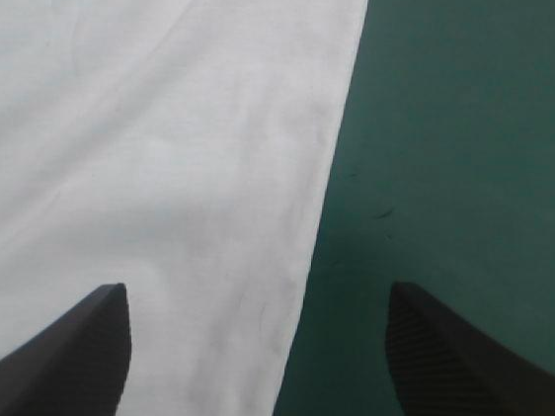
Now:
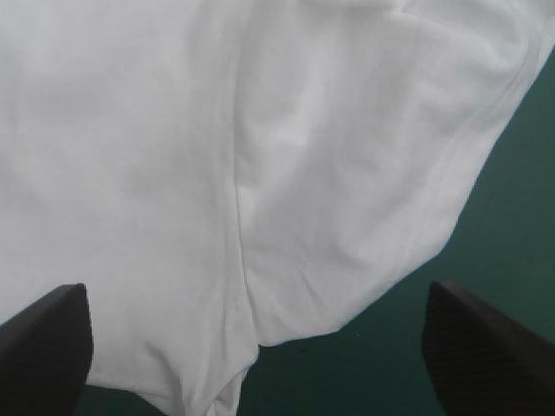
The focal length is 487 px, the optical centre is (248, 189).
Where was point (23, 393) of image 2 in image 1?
on the gripper
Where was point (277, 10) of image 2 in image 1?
out of view
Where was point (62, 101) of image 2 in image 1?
[100, 52]
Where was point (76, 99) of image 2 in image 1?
[112, 49]
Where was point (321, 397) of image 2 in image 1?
[363, 310]
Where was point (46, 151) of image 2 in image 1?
[87, 99]
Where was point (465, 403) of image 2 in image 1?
on the gripper
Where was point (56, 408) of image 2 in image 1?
on the gripper
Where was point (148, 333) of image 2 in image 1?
[188, 264]
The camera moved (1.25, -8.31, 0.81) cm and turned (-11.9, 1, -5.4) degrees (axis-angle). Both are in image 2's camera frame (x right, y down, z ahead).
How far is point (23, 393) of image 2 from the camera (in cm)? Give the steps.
Match in image 1: it moves with the camera, so can't triangulate
Estimated depth ≈ 9.1 cm
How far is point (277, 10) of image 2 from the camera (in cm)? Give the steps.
Match in image 1: out of view, so can't triangulate
Estimated depth ≈ 19.1 cm
